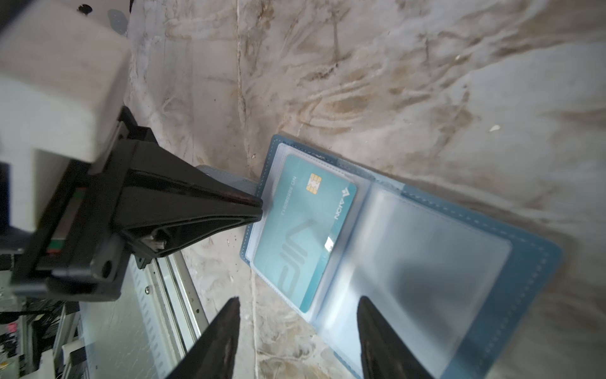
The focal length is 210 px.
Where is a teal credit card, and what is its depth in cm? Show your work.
Position in the image: (314, 195)
Opposite edges: (276, 287), (323, 169)
Size in the image = √((323 − 276)² + (287 − 169)²) = 127 px
True size ≈ 8.5 cm
Distance from the camera = focal length × true size ÷ size in the image = 210 × 8.5 ÷ 127 = 14.1 cm
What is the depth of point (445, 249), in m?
0.097
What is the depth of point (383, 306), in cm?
11.3
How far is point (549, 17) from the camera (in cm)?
8.5
